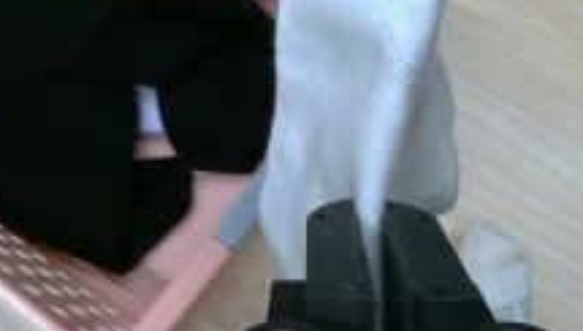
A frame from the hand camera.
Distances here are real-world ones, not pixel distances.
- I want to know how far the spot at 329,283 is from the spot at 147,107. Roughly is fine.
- 26 centimetres
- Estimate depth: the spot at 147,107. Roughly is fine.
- 32 centimetres
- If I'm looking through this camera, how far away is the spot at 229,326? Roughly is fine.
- 29 centimetres
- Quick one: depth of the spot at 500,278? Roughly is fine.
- 27 centimetres
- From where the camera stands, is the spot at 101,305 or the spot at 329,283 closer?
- The spot at 329,283
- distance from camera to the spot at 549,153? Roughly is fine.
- 30 centimetres
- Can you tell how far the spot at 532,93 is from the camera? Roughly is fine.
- 31 centimetres
